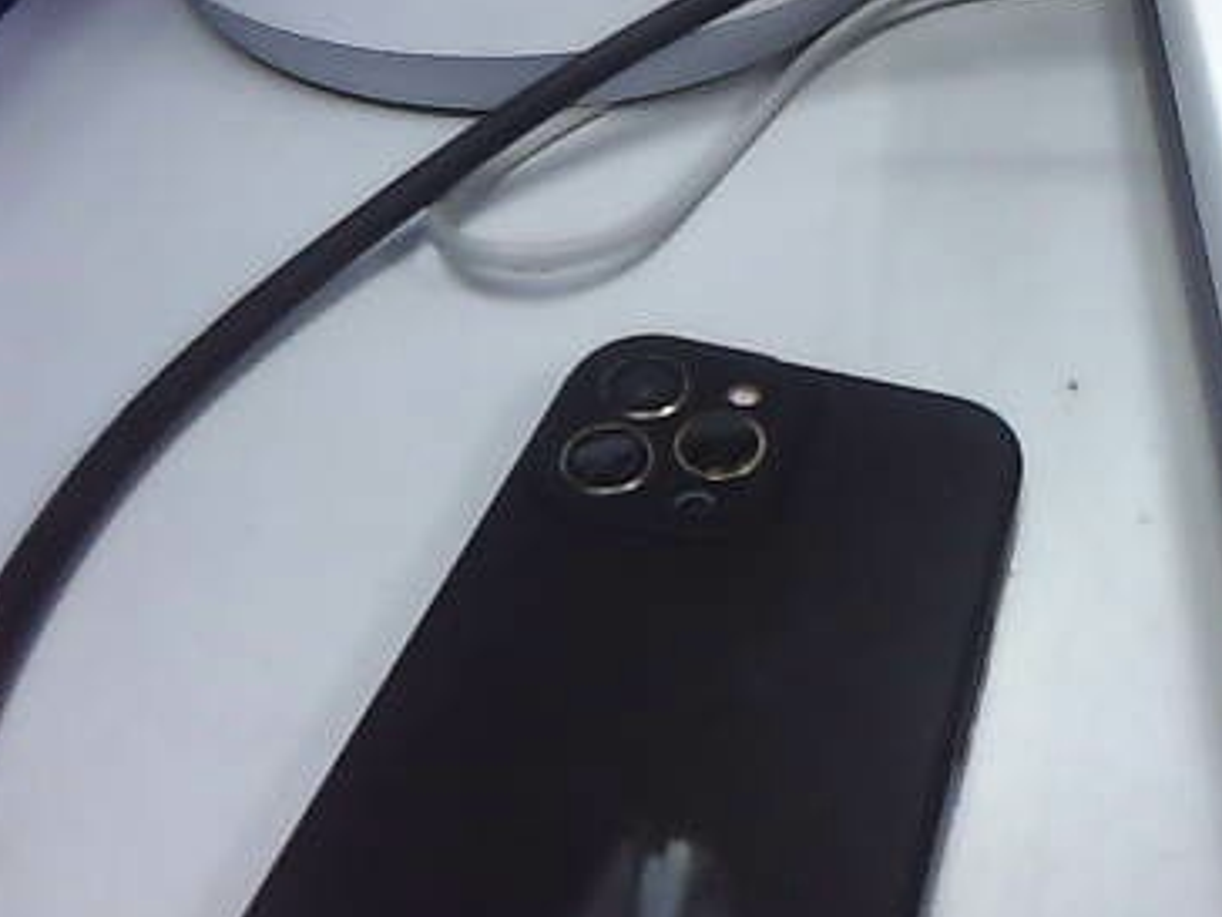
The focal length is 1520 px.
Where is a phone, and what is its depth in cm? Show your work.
Pixel: (629, 811)
Endpoints: (384, 682), (942, 829)
Size in pixels = √((942 − 384)² + (829 − 682)²) = 577 px
Actual size ≈ 7.9 cm
Distance = focal length × actual size ÷ size in pixels = 1520 × 7.9 ÷ 577 = 20.8 cm
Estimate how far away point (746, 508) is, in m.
0.235
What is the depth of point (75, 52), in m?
0.361
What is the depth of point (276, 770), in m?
0.218
